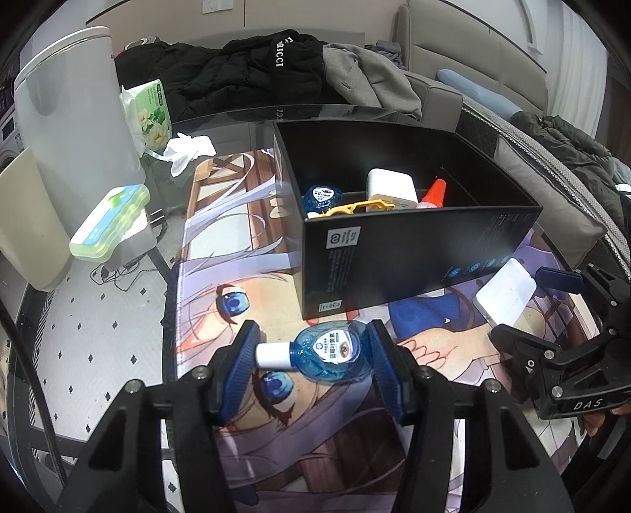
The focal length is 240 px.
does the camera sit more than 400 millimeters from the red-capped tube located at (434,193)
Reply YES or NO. NO
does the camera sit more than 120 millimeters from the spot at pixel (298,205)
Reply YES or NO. NO
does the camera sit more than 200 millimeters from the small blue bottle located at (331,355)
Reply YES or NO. NO
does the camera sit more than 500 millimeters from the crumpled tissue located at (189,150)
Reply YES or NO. NO
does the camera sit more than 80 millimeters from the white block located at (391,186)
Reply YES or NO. YES
